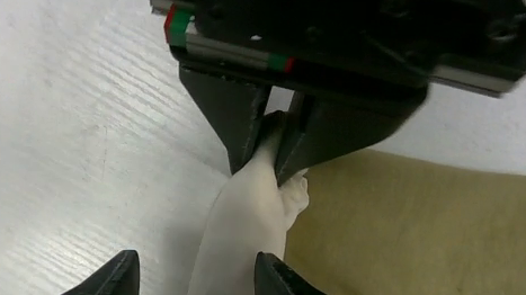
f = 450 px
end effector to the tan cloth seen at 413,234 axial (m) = 0.025
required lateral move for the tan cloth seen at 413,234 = right
